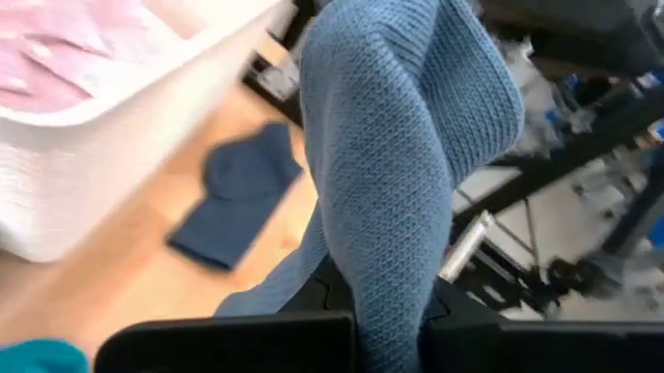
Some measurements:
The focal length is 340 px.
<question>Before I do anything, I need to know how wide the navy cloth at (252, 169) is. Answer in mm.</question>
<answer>~103 millimetres.</answer>
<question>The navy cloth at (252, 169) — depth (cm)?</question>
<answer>~46.7 centimetres.</answer>
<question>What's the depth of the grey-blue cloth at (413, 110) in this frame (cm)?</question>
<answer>~6.9 centimetres.</answer>
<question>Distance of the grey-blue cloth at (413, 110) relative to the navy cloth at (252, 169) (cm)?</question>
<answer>~42.0 centimetres.</answer>
